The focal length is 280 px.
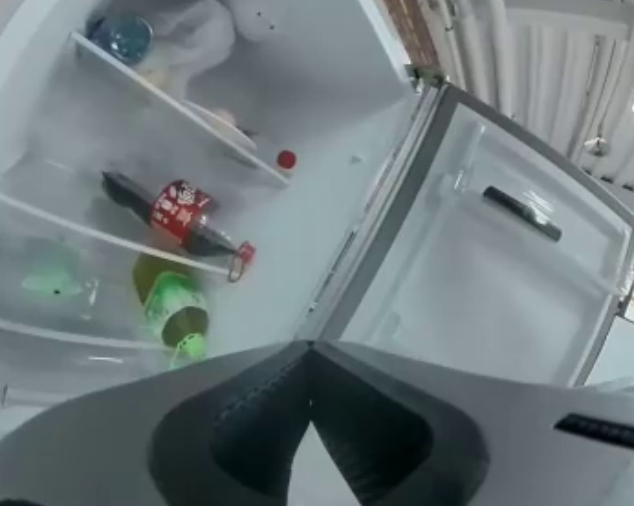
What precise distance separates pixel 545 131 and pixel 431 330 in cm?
277.5

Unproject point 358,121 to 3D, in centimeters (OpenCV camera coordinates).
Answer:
(7.6, -23.6, 45.9)

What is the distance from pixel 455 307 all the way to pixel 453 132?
0.261 m

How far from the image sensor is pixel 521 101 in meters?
1.814

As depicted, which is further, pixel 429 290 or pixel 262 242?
pixel 262 242

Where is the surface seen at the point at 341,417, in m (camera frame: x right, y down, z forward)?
(0.009, 0.060, 0.096)

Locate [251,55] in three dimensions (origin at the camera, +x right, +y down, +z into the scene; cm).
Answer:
(-13.8, -41.1, 48.0)

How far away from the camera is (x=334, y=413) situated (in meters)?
0.100

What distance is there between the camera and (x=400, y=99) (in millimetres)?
419

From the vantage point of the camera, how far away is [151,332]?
46.1 cm

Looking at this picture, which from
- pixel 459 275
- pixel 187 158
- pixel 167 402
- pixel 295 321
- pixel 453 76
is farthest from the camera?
pixel 453 76

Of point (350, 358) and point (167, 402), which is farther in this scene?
point (350, 358)

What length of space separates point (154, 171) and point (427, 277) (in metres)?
0.594

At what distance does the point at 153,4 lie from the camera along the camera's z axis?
35.7cm

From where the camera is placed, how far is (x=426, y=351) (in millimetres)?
385

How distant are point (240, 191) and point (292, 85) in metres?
0.261

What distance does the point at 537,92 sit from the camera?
1.620 m

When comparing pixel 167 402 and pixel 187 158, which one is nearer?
pixel 167 402

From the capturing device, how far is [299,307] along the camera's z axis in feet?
1.444

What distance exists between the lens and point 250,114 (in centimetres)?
63.7

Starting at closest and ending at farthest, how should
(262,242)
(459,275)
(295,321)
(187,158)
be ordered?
(459,275), (295,321), (262,242), (187,158)

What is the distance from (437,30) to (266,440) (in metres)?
1.887

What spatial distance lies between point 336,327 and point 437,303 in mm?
148
